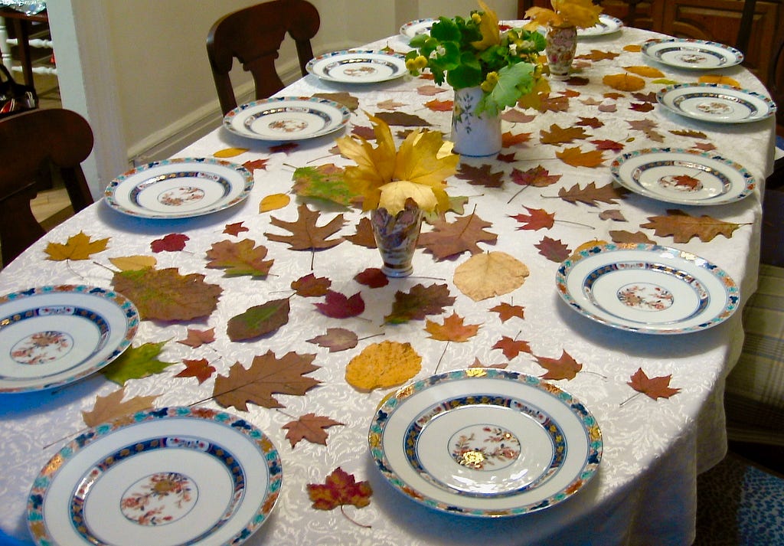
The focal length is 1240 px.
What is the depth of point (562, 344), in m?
1.636
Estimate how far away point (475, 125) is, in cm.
212.2
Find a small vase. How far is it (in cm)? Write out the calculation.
Pixel: (396, 238)
Opposite edges: (396, 276), (406, 203)
Apparent size = √((406 − 396)² + (276 − 203)²) = 74 px
True size ≈ 10.3 cm
Depth = focal length × true size ÷ apparent size = 1240 × 10.3 ÷ 74 = 172.6 cm
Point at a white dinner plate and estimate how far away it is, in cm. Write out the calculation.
Pixel: (485, 443)
Opposite edges: (367, 437), (601, 448)
Apparent size = √((601 − 367)² + (448 − 437)²) = 234 px
True size ≈ 27.6 cm
Depth = focal length × true size ÷ apparent size = 1240 × 27.6 ÷ 234 = 146.3 cm
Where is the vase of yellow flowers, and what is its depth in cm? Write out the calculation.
Pixel: (397, 187)
Opposite edges: (382, 120), (400, 276)
Apparent size = √((400 − 382)² + (276 − 120)²) = 157 px
True size ≈ 21.4 cm
Depth = focal length × true size ÷ apparent size = 1240 × 21.4 ÷ 157 = 169.0 cm
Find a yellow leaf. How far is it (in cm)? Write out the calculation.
Pixel: (490, 276)
Opposite edges: (454, 281), (527, 269)
Apparent size = √((527 − 454)² + (281 − 269)²) = 74 px
True size ≈ 10.7 cm
Depth = focal length × true size ÷ apparent size = 1240 × 10.7 ÷ 74 = 179.3 cm
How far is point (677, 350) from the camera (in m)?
1.621
